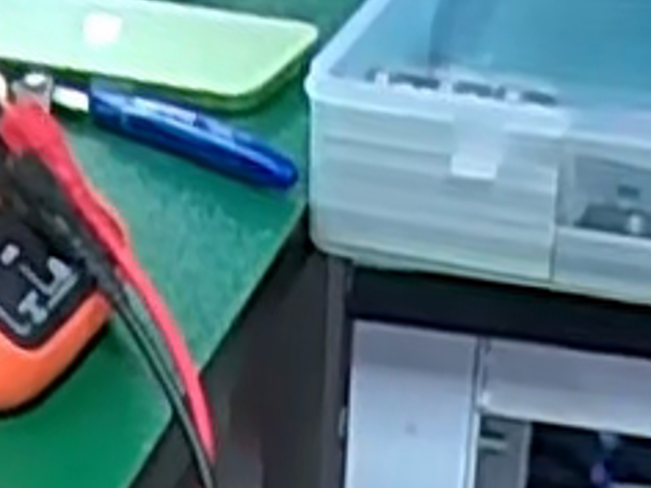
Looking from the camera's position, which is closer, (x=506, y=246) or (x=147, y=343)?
(x=147, y=343)

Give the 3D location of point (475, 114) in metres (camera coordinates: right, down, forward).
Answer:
(0.042, -0.036, 0.506)

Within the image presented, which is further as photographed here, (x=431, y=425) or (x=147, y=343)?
(x=431, y=425)

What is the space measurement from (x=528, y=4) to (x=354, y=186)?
0.156 metres

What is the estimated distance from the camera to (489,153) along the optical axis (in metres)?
0.502

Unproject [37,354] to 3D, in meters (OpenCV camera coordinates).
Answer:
(-0.067, 0.026, 0.416)

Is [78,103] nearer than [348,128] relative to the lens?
No

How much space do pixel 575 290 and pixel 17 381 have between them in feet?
0.557

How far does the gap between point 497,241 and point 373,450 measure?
104mm

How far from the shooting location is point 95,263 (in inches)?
17.32

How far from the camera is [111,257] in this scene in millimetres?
444

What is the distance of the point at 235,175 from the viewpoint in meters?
0.545

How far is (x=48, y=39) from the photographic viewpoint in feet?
2.075

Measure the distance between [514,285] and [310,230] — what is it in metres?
0.063

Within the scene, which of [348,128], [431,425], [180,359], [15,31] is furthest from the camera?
[15,31]

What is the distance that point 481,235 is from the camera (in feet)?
1.673

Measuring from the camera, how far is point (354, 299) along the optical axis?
53.1 centimetres

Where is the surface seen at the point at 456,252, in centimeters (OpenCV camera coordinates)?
(3.7, 0.2, 51.6)

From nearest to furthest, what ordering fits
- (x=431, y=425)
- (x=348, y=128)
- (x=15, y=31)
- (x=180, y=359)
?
(x=180, y=359) → (x=348, y=128) → (x=431, y=425) → (x=15, y=31)

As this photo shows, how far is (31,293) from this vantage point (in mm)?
423

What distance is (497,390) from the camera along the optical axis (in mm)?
563
